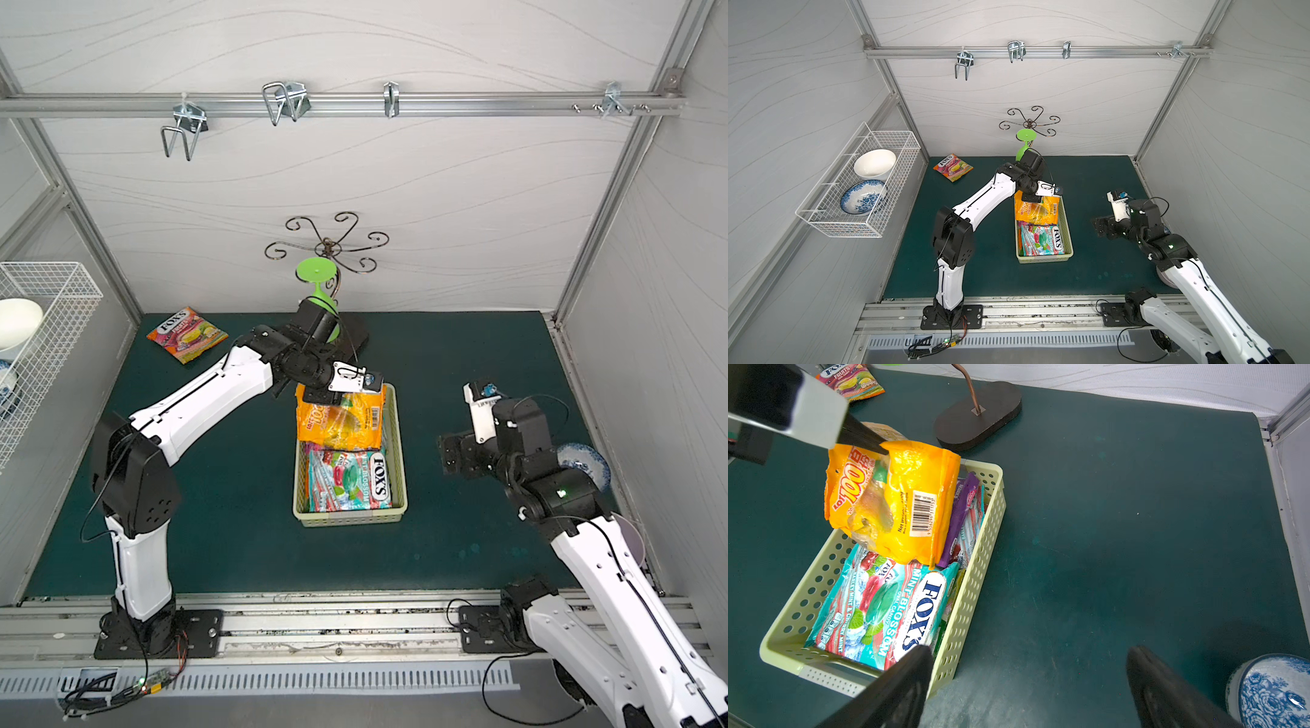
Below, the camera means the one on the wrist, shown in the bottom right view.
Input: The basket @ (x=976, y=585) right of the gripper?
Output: Nope.
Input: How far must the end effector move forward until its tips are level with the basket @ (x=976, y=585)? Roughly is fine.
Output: 18 centimeters.
